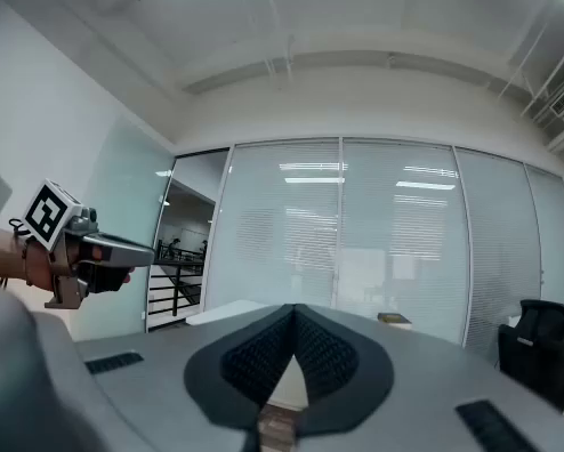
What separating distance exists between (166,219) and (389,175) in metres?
4.121

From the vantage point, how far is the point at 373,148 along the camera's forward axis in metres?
1.322

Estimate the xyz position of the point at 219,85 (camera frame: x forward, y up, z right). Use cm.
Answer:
(207.0, 211.1, -97.5)

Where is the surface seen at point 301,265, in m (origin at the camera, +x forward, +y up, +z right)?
(1.307, -0.305, 0.152)

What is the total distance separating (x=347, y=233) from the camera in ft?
4.127

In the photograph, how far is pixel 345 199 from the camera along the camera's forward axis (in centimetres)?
131.3

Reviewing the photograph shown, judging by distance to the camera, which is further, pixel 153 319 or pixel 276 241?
pixel 153 319

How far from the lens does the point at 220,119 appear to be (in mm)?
1898

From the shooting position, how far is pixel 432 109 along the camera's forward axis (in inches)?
47.08

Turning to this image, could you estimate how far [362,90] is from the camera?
145.7 cm

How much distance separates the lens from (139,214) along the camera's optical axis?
65.83 inches

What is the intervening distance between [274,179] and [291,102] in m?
0.995

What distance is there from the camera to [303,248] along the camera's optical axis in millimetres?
1330

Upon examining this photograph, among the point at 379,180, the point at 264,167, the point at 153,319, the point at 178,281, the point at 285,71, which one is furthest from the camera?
the point at 178,281

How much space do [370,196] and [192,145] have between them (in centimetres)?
211.8

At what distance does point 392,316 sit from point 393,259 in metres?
0.407

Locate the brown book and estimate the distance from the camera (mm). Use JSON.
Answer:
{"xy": [392, 317], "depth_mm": 921}

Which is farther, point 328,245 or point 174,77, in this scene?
point 174,77
